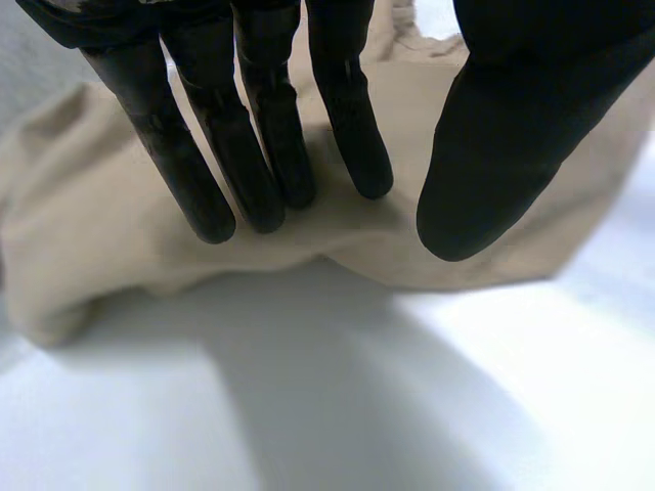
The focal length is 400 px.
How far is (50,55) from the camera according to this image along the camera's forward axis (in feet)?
2.039
